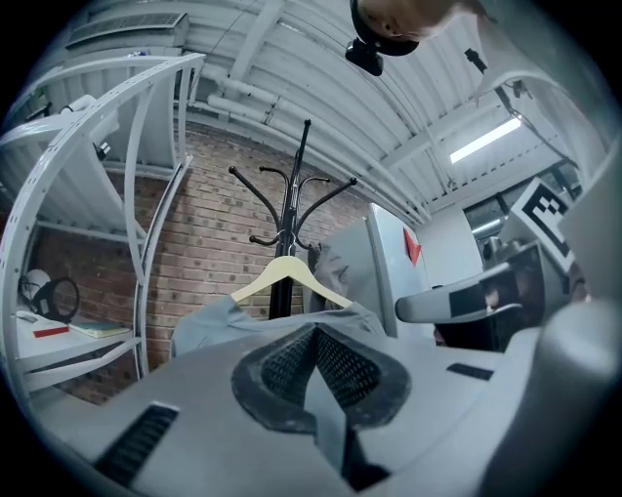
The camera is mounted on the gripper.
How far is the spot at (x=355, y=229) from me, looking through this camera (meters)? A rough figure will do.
0.60 m
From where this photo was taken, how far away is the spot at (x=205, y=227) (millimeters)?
727 mm
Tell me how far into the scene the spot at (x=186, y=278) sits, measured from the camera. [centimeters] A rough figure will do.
60 cm
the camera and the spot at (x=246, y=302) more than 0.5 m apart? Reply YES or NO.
YES
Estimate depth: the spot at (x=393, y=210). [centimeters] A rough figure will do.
249 cm
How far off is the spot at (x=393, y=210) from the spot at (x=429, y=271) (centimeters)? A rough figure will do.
159 cm
